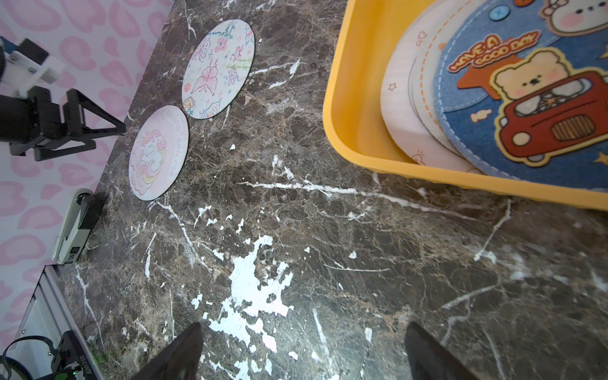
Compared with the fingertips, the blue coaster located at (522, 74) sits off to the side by 17.0 cm right.
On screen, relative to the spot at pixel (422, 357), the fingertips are higher.
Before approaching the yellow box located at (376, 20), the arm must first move 7.8 cm right and 14.0 cm up.
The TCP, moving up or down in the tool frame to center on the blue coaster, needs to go 8.9 cm up.
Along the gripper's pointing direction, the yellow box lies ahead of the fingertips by 23.1 cm.
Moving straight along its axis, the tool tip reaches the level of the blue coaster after 12.9 cm.
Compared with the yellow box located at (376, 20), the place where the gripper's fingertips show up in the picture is lower.
